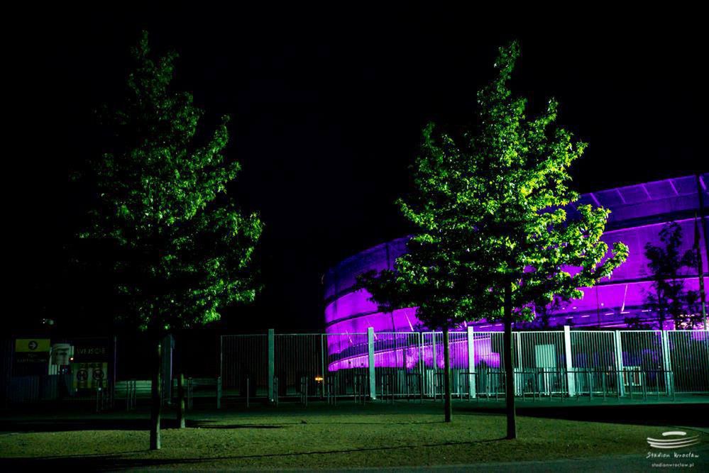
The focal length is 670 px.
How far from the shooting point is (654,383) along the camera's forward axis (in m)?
27.1

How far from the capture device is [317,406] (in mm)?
22219

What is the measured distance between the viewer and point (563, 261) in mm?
13000

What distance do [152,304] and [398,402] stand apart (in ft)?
44.9

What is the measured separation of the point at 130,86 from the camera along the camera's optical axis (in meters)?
12.5

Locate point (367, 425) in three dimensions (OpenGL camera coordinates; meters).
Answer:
(0.29, -4.35, -15.55)

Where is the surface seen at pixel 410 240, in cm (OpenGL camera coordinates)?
(134, -10, -1609)

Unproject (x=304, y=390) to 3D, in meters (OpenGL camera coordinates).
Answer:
(-1.68, -5.22, -22.84)

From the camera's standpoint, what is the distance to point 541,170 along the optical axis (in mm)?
12992

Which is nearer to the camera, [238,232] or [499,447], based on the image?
[499,447]

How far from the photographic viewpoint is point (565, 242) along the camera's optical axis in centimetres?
1299

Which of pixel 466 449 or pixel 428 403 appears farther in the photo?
pixel 428 403

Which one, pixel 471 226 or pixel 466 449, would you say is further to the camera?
pixel 471 226

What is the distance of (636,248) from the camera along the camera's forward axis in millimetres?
44312

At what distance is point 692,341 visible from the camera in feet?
92.3

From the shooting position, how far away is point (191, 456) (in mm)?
10648

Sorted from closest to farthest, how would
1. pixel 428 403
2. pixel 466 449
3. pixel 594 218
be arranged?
pixel 466 449 < pixel 594 218 < pixel 428 403

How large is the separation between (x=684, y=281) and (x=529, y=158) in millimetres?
32793

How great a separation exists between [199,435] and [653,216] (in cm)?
3784

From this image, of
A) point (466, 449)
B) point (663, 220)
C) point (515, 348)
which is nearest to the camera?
point (466, 449)

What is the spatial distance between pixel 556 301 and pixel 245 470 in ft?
35.1

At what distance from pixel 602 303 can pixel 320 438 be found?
3652 centimetres

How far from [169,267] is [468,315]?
19.9 ft
